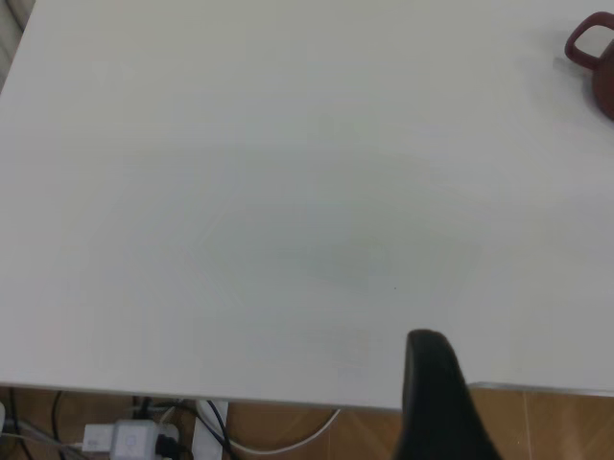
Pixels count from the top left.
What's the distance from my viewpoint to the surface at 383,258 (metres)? ~0.500 metres
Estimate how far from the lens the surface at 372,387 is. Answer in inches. ~17.9 inches
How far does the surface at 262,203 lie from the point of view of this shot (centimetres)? ~52.2 centimetres
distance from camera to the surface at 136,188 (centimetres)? ~52.8 centimetres
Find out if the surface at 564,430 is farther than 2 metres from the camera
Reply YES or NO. NO
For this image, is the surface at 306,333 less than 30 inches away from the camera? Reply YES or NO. YES
